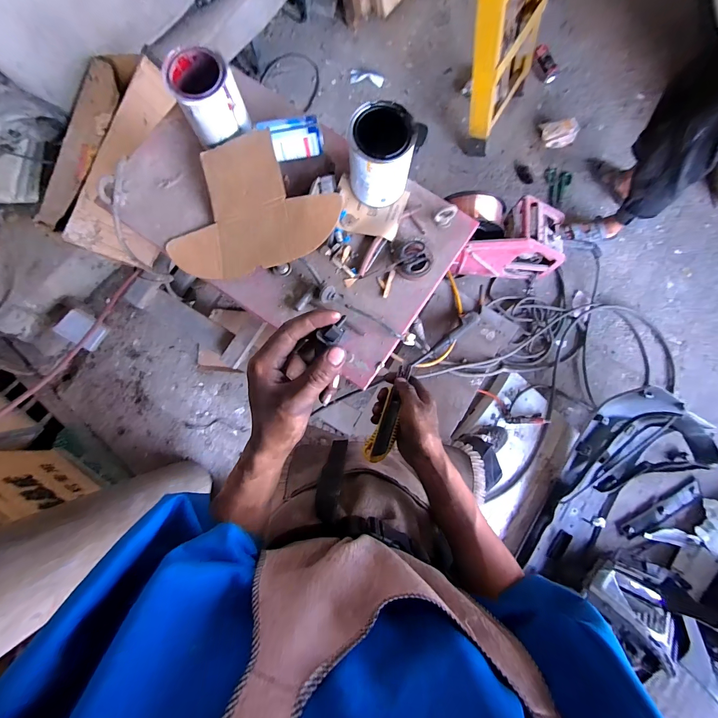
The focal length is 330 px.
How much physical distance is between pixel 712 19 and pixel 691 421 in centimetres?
153.6

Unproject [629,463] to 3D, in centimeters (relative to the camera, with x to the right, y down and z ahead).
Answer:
(109.1, 42.3, 131.9)

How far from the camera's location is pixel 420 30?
5.738 feet

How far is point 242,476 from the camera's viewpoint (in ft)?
1.013

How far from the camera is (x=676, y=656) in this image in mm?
1018

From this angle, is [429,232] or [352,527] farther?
[429,232]

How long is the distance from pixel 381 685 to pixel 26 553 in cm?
78.7

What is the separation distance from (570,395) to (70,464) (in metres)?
2.219

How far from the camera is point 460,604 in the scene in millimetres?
288

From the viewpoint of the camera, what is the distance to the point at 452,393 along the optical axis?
1.241 m

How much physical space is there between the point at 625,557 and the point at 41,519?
1.858 meters

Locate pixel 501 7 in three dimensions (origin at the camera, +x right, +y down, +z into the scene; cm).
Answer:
(45.5, -112.6, 104.6)

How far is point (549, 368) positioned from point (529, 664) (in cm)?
141.6

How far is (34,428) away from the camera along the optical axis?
1456 millimetres

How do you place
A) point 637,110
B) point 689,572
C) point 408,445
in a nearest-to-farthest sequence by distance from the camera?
point 408,445 < point 689,572 < point 637,110

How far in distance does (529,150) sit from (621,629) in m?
2.082

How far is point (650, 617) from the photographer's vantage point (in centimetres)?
112.0

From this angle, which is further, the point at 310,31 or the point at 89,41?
the point at 310,31

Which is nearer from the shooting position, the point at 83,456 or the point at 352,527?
the point at 352,527

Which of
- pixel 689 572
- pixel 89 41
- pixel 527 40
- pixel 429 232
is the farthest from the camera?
pixel 527 40

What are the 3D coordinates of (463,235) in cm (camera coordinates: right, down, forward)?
(20.5, -24.4, 64.3)

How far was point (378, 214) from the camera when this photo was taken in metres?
0.655

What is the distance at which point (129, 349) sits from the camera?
1.578 metres
